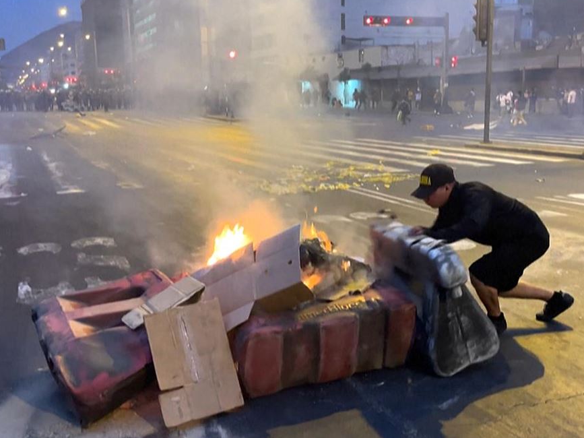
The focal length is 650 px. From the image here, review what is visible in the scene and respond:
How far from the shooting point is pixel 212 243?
6.49m

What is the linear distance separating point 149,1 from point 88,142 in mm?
5452

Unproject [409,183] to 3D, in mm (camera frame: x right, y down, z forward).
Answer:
(1861, -562, 10266)

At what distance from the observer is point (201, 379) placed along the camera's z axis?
305cm

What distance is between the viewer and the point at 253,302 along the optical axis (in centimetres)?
326

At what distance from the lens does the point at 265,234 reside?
6591mm

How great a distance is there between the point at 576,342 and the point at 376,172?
26.3ft

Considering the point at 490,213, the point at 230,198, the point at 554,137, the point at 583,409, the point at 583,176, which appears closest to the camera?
the point at 583,409

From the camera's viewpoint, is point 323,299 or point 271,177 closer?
point 323,299

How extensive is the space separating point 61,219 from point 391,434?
5.92 m

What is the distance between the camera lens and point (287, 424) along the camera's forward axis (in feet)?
9.73

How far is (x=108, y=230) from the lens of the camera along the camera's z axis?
7135 mm

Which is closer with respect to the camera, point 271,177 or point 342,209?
point 342,209

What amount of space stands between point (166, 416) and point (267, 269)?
0.84 meters

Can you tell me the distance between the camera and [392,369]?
348 centimetres

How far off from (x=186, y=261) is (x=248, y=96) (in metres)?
16.0

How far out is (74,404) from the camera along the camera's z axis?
2.98 m

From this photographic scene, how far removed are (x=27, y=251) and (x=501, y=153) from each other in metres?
11.4

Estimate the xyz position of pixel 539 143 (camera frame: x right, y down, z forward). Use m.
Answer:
(6.49, -1.99, 16.76)

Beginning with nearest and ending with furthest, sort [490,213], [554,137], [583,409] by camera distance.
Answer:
[583,409]
[490,213]
[554,137]

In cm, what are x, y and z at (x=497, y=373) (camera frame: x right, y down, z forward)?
(109, 82, 340)

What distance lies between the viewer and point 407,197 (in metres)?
8.96

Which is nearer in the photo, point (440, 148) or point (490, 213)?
point (490, 213)
